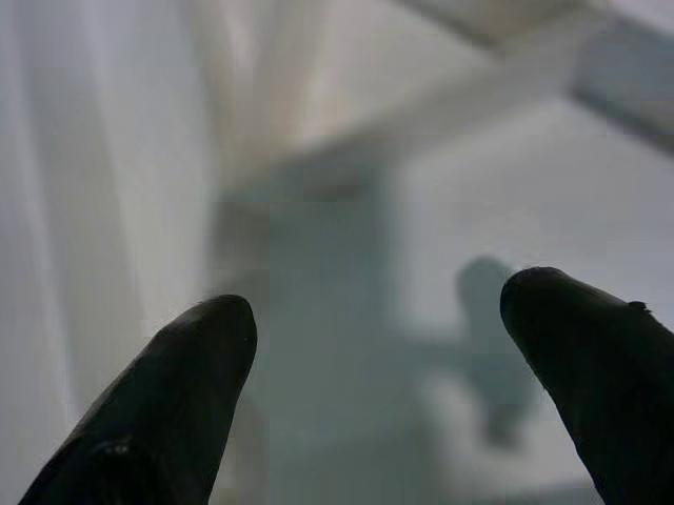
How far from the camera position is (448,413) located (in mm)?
119

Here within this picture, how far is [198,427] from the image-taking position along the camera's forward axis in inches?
2.73

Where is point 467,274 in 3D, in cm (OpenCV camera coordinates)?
(3.7, 0.6, 12.6)

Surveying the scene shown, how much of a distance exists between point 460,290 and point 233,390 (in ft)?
0.235

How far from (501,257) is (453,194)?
2.3 centimetres

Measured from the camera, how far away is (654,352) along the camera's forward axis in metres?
0.063

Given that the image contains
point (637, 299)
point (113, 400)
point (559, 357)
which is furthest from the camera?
point (637, 299)

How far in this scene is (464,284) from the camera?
0.411 ft

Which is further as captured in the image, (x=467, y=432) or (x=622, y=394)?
(x=467, y=432)

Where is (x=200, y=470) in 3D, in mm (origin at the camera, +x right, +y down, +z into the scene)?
(-23, 35, 68)

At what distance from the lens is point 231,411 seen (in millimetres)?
83

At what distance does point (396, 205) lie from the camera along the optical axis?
0.130 m

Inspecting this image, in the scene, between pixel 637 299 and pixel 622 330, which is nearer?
pixel 622 330

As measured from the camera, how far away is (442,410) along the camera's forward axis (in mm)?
119

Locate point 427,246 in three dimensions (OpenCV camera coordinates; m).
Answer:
(0.026, -0.002, 0.129)

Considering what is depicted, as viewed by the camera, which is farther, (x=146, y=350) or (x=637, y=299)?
(x=637, y=299)

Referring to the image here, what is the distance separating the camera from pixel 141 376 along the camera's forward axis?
6.3 centimetres

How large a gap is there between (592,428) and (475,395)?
49mm

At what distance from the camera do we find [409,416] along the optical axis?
4.76 inches

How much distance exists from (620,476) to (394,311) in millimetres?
71

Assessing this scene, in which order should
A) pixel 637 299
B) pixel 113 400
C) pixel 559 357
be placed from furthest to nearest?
pixel 637 299
pixel 559 357
pixel 113 400
